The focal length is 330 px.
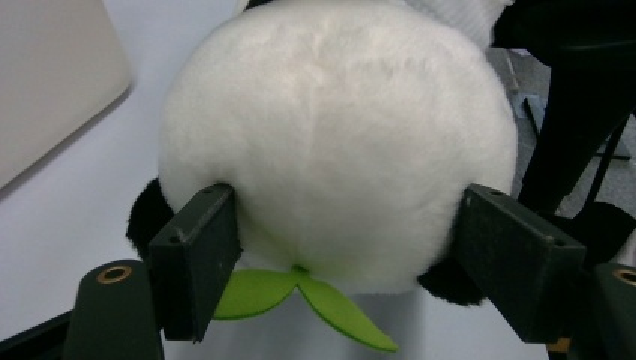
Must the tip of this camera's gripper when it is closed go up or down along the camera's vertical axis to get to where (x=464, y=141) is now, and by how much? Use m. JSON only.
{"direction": "up", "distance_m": 0.018}

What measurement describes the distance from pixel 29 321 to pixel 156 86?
0.638ft

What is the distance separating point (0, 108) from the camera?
188mm

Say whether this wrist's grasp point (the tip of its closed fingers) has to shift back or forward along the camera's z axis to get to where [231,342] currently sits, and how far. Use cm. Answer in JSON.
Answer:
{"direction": "forward", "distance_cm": 4.2}

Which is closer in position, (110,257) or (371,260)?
(371,260)

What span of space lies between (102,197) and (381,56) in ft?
0.665

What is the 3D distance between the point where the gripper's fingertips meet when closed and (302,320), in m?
0.081

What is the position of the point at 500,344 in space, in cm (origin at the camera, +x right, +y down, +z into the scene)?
(8.8, 7.9, 15.5)

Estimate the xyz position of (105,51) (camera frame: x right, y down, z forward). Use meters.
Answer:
(-0.158, -0.096, 0.240)

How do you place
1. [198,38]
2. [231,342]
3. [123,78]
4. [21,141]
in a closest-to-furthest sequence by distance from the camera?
1. [231,342]
2. [21,141]
3. [123,78]
4. [198,38]

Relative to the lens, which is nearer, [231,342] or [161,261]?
[161,261]

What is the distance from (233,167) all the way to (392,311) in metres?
0.120

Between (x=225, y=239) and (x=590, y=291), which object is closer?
(x=590, y=291)

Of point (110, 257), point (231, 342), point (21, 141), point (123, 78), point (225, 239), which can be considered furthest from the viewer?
point (123, 78)

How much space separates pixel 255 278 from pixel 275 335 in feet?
0.257

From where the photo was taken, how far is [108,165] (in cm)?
22.5

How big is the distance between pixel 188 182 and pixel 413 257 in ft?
0.229

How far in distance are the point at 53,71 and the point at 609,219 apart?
476 millimetres

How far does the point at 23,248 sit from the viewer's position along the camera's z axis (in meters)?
0.186

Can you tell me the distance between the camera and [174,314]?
65 mm

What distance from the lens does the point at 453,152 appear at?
8.8 cm

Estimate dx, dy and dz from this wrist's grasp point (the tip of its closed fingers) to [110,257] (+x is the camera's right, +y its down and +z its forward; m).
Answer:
(-0.127, 0.036, 0.069)

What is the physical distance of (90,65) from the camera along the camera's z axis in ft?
0.759

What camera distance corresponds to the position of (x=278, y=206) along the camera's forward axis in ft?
0.297

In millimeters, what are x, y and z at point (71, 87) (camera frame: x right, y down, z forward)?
(-170, -64, 223)

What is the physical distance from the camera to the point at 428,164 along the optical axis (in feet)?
0.280

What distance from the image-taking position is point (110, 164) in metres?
0.227
